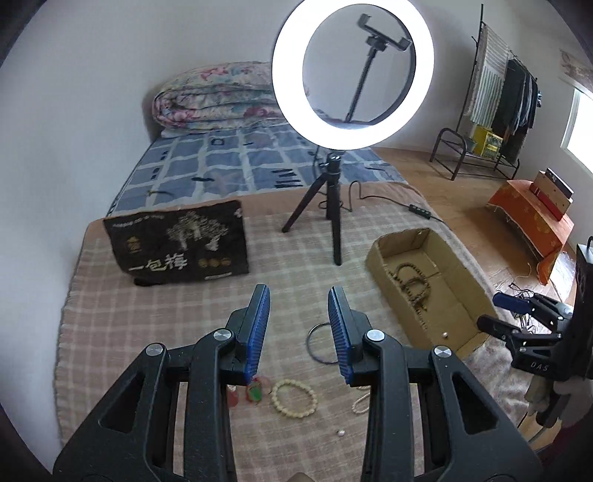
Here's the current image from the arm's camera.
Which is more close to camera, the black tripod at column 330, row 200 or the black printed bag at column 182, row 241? the black printed bag
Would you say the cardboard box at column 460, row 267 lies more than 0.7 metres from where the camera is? no
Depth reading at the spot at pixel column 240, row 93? 0.885 metres
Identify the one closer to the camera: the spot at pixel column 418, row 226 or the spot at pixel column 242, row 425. the spot at pixel column 242, row 425
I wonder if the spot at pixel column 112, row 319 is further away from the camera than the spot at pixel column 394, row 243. no
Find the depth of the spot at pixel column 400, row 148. 1.881 metres
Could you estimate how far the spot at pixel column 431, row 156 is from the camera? 1.746 metres
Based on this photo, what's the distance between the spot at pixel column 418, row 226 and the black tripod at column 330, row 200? 0.298 metres
